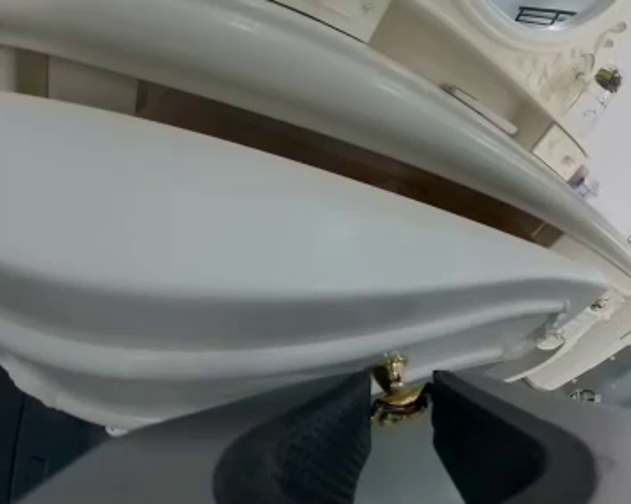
**Question:** The point at [569, 253] is less than 8.9 cm from camera, true?
**Answer:** no

**Question:** The point at [580, 243] is less than 14 cm from camera, true?
**Answer:** no

**Question:** The point at [462, 435] is less than 20 cm from camera, true?
**Answer:** yes

**Question:** The point at [551, 383] is less than 68 cm from camera, true?
**Answer:** no

**Question:** The point at [505, 32] is less than 20 cm from camera, true?
**Answer:** no

**Question:** The point at [499, 394] is less than 4 cm from camera, true?
**Answer:** no

**Question:** How far would I have to move to get from the point at [499, 394] to the point at [569, 253] in a straight line? (Unit: cm) Leave out the unit.
**Answer:** 26.2

**Question:** I'd like the distance from the camera to the point at [291, 68]. (Unit: cm) Leave out the unit.
**Answer:** 7.2

